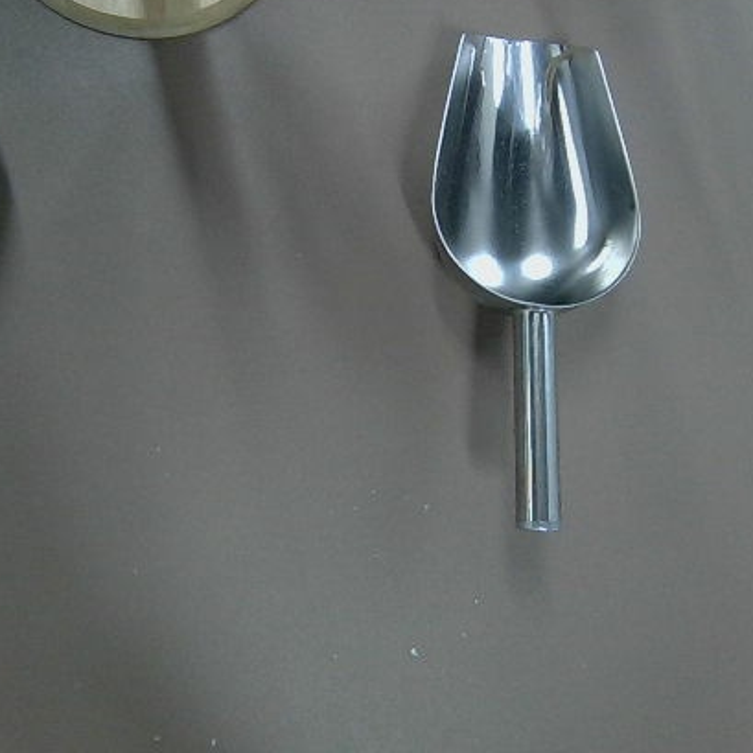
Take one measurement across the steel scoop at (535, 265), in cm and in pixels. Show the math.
Physical span ≈ 23.4 cm
Opposite edges: (535, 41), (535, 531)
Apparent span = 531 − 41 = 490 px
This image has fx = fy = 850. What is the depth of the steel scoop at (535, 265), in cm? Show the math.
Distance from the camera = focal length × physical span / apparent span = 850 × 23.4 / 490 = 40.6 cm
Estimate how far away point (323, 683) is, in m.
0.386
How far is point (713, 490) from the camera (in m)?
0.421
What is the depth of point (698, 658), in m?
0.411
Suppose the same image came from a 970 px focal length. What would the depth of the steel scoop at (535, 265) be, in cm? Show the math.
Distance from the camera = focal length × physical span / apparent span = 970 × 23.4 / 490 = 46.3 cm
